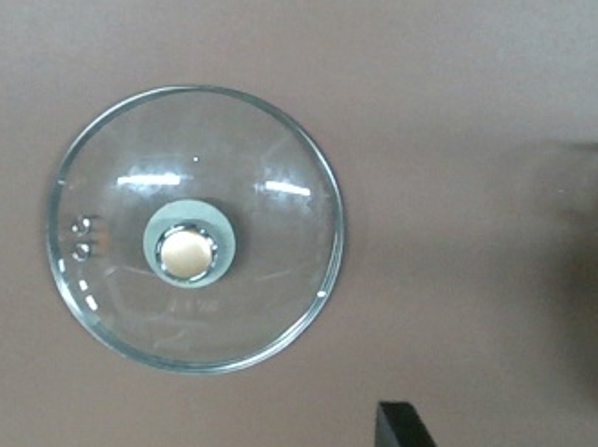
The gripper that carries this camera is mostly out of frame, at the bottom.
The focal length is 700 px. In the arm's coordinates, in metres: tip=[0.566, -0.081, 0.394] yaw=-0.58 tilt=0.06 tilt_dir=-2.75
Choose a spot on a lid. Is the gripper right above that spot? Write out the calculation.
Lid: pixel (198, 219)
Spot straight below the gripper: (219, 181)
Offset right in the picture ≈ -0.015 m
Offset up in the picture ≈ -0.023 m
Picture right, in the arm's axes = (cos(yaw), sin(yaw)) = (cos(-0.58), sin(-0.58)) = (0.836, -0.548)
Picture up, in the arm's axes = (-sin(yaw), cos(yaw)) = (0.548, 0.836)
Move = offset right · picture right + offset up · picture up = -0.015 · (0.836, -0.548) + (-0.023) · (0.548, 0.836) = (-0.025, -0.011) m
New position = tip + move = (0.566, -0.081) + (-0.025, -0.011) = (0.541, -0.092) m
Distance to move = √((-0.025)² + (-0.011)²) = 0.027 m
Lined up (within 0.02 m)? 0.027 ≥ 0.02, so no
